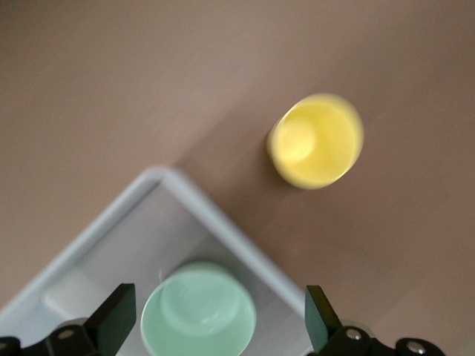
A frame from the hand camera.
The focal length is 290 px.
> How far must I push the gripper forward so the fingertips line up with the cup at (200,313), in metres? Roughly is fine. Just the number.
0.18
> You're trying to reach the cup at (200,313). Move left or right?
left
